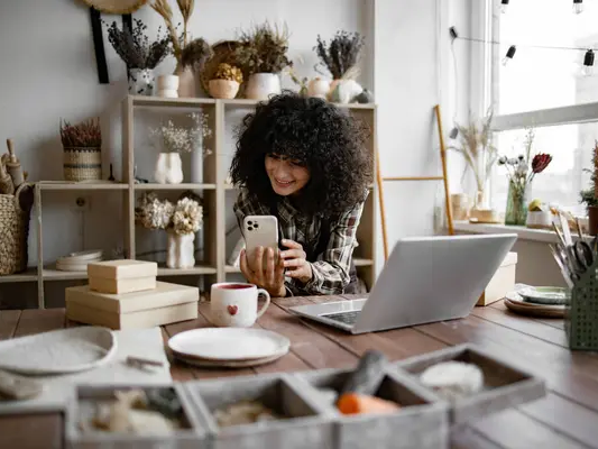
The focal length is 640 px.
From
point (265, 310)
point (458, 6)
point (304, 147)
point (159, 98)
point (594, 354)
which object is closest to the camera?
point (594, 354)

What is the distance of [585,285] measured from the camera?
122 centimetres

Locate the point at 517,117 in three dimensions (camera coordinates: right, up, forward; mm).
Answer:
(1244, 609, 3634)

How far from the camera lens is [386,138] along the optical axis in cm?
381

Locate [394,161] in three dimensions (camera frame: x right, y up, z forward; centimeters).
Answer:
(57, 38, 383)

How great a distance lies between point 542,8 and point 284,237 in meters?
2.17

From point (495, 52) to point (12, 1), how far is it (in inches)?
106

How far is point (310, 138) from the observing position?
7.36 feet

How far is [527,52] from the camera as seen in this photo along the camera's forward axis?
360 cm

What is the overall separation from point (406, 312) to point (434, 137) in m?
2.72

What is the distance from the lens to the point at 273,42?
10.9 feet

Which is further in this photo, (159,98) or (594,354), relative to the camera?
(159,98)

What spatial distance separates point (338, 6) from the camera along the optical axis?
12.3 ft

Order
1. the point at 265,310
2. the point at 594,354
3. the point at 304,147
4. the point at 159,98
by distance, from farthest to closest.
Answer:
the point at 159,98 → the point at 304,147 → the point at 265,310 → the point at 594,354

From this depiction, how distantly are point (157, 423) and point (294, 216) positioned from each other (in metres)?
1.67

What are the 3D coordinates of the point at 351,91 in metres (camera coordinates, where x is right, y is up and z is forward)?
(0.29, 0.72, 3.47)

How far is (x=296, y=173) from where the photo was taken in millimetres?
2239

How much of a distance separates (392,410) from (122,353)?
570 mm

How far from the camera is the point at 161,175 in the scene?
3.24m

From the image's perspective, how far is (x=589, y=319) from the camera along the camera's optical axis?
1210 mm

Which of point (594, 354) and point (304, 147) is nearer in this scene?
point (594, 354)

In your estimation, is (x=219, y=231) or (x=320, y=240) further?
(x=219, y=231)

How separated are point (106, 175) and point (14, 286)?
0.73 meters
